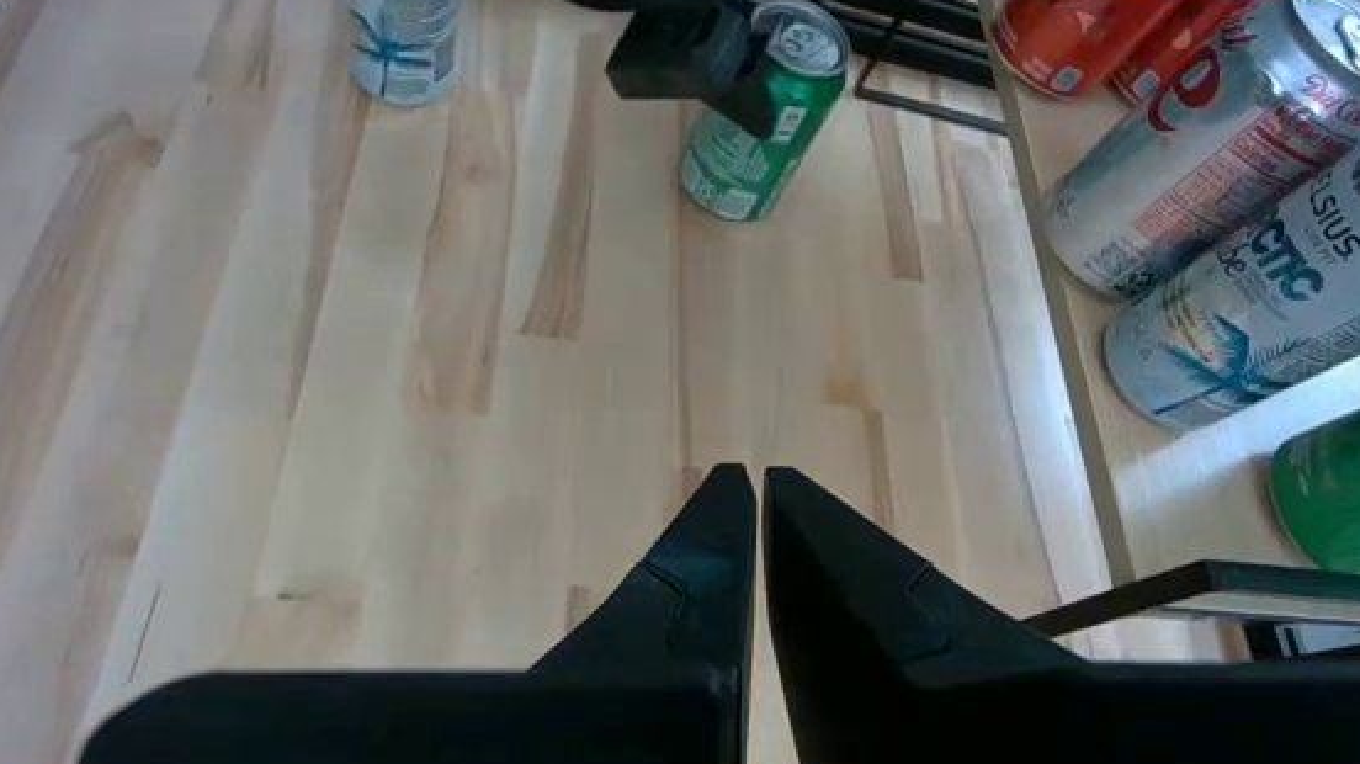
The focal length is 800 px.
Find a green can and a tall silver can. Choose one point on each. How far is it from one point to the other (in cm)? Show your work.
Green can: at (737, 168), depth ≈ 44.1 cm
Tall silver can: at (415, 52), depth ≈ 42.7 cm
Gap across the image ≈ 18.3 cm
Depth gap = 44.1 - 42.7 = 1.4 cm
Total distance = √(gap across the image² + depth gap²) = √(18.3² + 1.4²) = 18.4 cm
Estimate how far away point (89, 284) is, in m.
0.364
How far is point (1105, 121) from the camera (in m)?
0.408
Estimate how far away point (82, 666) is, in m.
0.302
